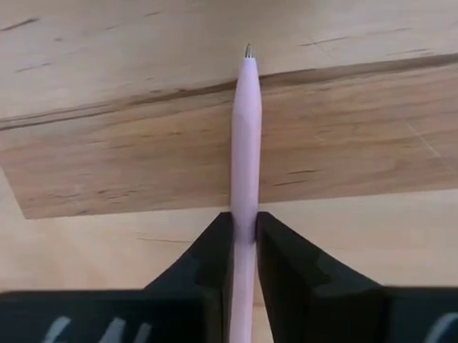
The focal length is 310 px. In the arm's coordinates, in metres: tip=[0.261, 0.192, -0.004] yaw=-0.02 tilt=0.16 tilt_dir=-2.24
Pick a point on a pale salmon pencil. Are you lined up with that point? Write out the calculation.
Pale salmon pencil: at (243, 171)
Where the gripper would land: (248, 215)
Offset right in the picture ≈ -0.003 m
Offset up in the picture ≈ 0.019 m
Picture right, in the arm's axes = (cos(yaw), sin(yaw)) = (cos(-0.02), sin(-0.02)) = (1.000, -0.020)
Picture up, in the arm's axes = (-sin(yaw), cos(yaw)) = (0.020, 1.000)
Move = offset right × picture right + offset up × picture up = -0.003 × (1.000, -0.020) + 0.019 × (0.020, 1.000) = (-0.003, 0.019) m
New position = tip + move = (0.261, 0.192) + (-0.003, 0.019) = (0.258, 0.211) m
Distance to move = √((-0.003)² + 0.019²) = 0.019 m
Lined up (within 0.02 m)? 0.019 < 0.02, so yes
